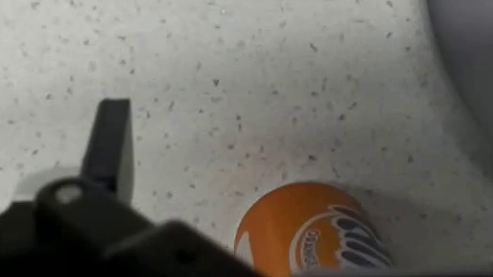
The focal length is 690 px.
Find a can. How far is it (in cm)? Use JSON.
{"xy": [308, 232], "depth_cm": 23.6}
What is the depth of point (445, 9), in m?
0.252
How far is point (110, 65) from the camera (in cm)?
25.8
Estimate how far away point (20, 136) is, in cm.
26.3
